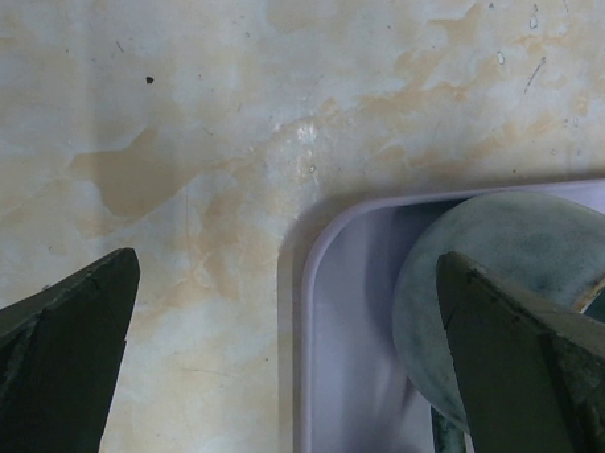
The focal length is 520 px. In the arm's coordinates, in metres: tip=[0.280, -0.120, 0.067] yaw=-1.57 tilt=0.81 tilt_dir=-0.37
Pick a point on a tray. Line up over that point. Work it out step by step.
Tray: at (363, 414)
Going straight down, the gripper lands at: (239, 230)
Offset right in the picture ≈ 0.058 m
Offset up in the picture ≈ -0.090 m
Picture right, in the arm's axes = (cos(yaw), sin(yaw)) = (cos(-1.57), sin(-1.57)) = (0.001, -1.000)
Picture up, in the arm's axes = (-sin(yaw), cos(yaw)) = (1.000, 0.001)
Move = offset right × picture right + offset up × picture up = 0.058 × (0.001, -1.000) + (-0.090) × (1.000, 0.001) = (-0.090, -0.058) m
Target = tip + move = (0.280, -0.120) + (-0.090, -0.058) = (0.190, -0.178) m
Length of the move = √((-0.090)² + (-0.058)²) = 0.107 m
Lined up already (within 0.02 m)? 0.107 ≥ 0.02, so no
